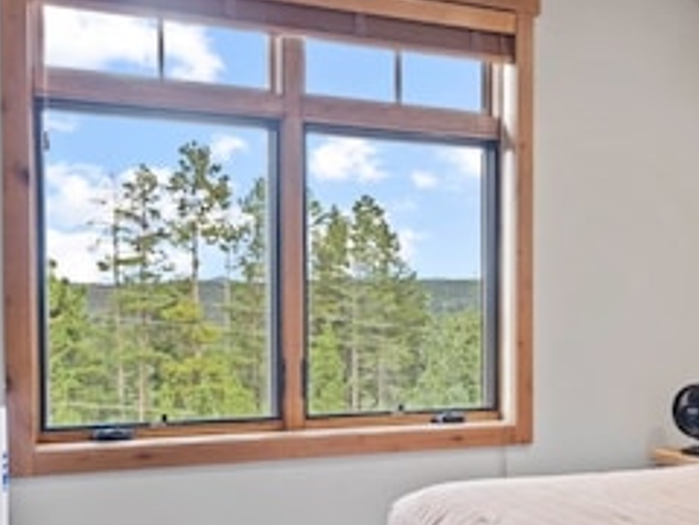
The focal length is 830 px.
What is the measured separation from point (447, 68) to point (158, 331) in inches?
62.6

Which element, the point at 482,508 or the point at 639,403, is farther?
the point at 639,403

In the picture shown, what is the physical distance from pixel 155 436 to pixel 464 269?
4.76 ft

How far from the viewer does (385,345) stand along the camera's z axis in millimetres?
3402

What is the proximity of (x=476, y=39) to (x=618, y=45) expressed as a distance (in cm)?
70

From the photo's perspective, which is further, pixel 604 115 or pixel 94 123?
pixel 604 115

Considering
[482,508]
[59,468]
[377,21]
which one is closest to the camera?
[482,508]

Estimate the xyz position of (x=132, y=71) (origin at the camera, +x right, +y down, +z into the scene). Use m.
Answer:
(-0.76, -0.66, 3.03)

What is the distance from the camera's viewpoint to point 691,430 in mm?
3391

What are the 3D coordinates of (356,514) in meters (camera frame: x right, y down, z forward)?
(0.03, 0.98, 3.11)

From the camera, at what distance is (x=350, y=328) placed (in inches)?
132

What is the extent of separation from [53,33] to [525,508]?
7.27 feet

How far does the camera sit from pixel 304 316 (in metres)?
3.23

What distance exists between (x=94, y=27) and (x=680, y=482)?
8.02 feet

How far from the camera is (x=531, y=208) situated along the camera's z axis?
345 centimetres

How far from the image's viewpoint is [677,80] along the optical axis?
3.77m

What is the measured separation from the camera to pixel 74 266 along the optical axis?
297 centimetres

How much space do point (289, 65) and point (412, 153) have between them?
63cm

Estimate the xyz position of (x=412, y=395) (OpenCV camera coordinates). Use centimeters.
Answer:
(27, 57, 342)

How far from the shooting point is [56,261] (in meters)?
2.95

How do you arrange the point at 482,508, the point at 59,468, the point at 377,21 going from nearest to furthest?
the point at 482,508, the point at 59,468, the point at 377,21

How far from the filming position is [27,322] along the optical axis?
8.96 ft
